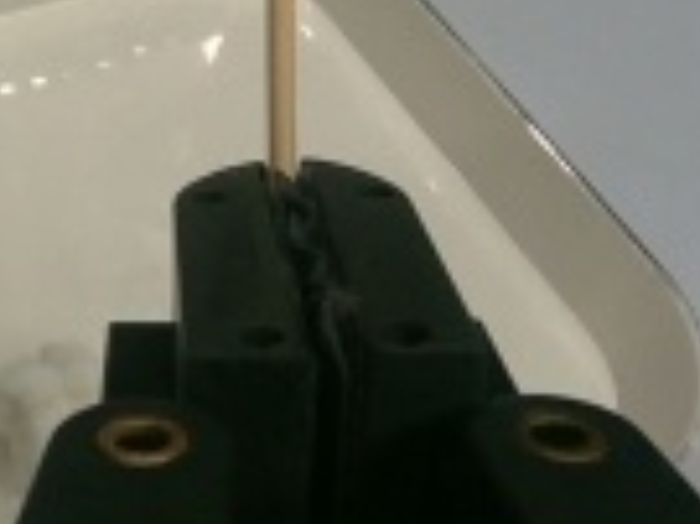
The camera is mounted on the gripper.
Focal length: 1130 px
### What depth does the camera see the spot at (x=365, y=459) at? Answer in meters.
0.080 meters

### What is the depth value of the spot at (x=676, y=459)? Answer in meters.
0.197 meters

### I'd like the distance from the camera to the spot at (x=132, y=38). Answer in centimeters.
23.0 centimeters

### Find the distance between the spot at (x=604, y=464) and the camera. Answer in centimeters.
7.5 centimeters

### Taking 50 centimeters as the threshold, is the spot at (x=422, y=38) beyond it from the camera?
no

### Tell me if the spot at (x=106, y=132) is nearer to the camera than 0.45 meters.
yes

